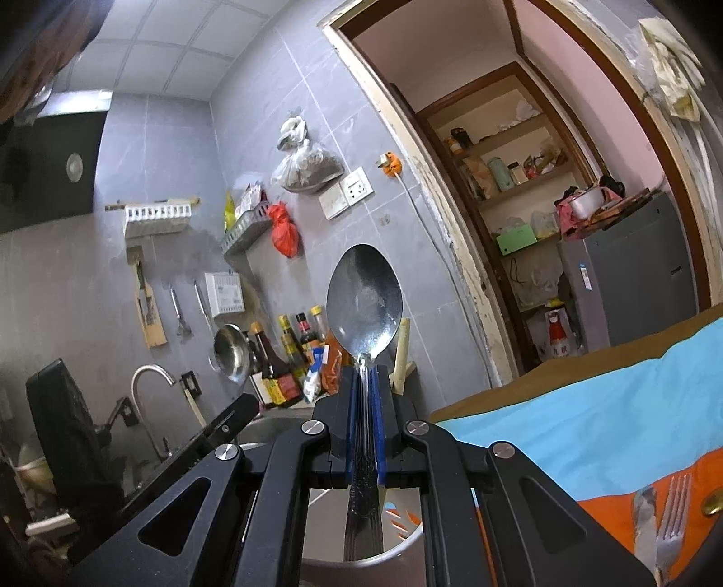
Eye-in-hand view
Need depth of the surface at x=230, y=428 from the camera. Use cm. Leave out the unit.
15.4
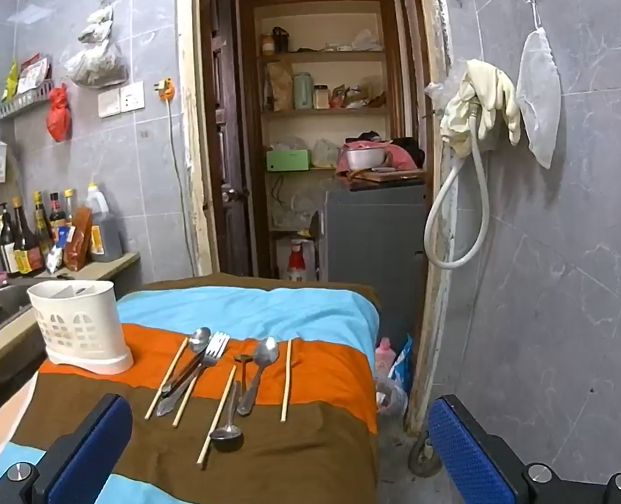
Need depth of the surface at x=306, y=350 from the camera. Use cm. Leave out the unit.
51.8
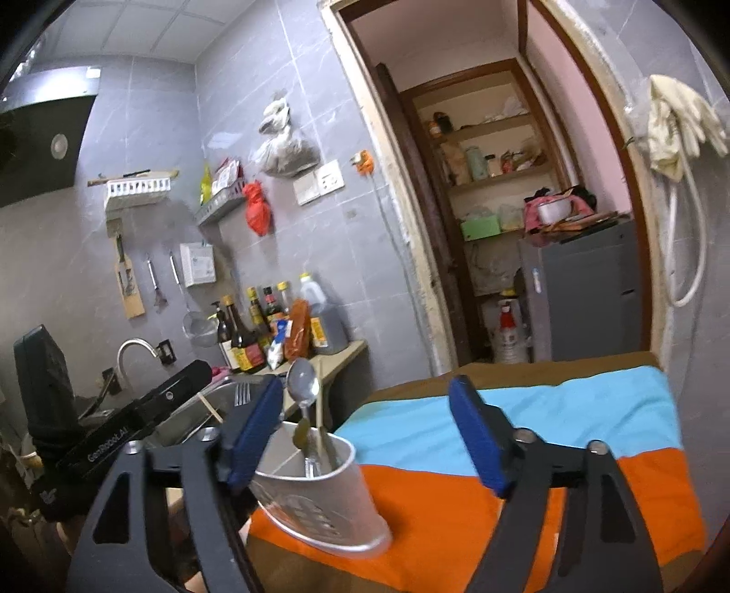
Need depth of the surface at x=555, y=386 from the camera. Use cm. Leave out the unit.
31.7
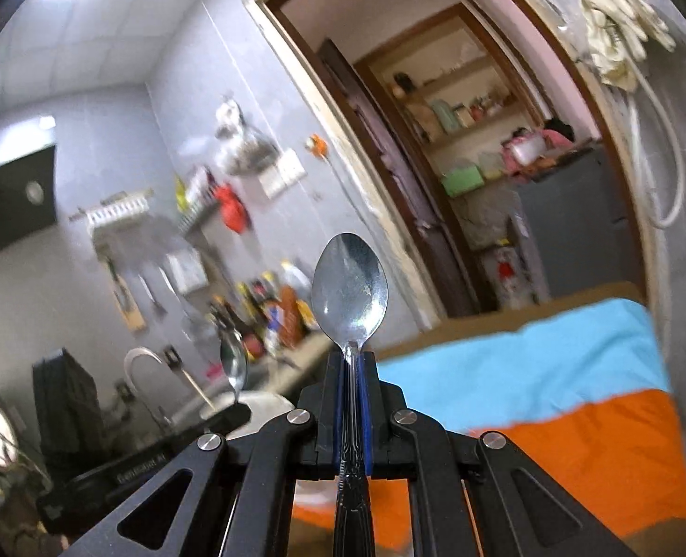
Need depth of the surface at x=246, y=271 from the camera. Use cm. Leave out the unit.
110.7
